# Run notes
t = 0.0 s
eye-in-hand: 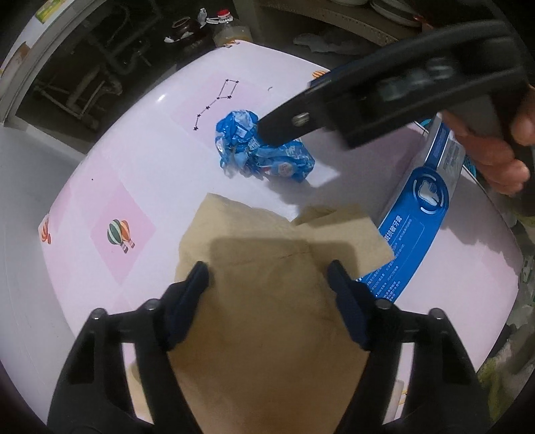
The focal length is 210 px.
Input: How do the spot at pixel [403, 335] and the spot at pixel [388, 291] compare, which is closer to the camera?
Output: The spot at pixel [403, 335]
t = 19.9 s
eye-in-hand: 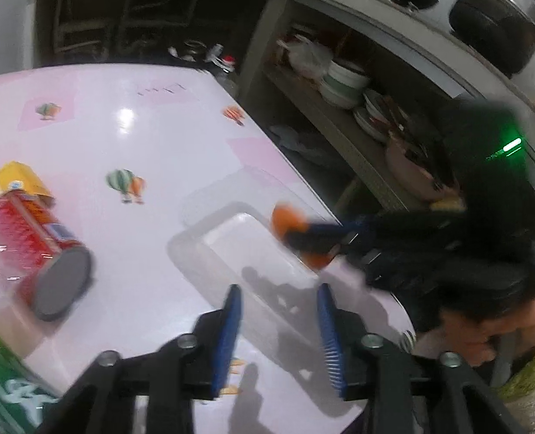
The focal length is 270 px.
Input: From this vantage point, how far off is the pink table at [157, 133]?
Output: Approximately 30.7 cm
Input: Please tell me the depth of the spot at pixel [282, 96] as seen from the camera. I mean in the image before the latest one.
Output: Approximately 19.7 cm
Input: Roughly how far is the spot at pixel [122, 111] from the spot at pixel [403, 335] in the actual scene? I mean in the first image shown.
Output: Approximately 144.5 cm
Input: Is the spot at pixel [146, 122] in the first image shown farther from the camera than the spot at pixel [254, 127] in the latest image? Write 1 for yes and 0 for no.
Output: 0
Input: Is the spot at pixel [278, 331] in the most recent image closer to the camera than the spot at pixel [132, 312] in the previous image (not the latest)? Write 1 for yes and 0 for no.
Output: 0
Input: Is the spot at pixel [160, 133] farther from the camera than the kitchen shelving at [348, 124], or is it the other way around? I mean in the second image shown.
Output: The kitchen shelving at [348, 124]
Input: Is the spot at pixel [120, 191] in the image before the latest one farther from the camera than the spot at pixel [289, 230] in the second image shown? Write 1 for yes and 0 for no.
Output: 1
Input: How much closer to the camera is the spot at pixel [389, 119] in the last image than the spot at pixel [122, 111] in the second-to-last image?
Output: 21.9 cm
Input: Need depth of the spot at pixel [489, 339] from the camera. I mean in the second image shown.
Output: Approximately 10.5 cm
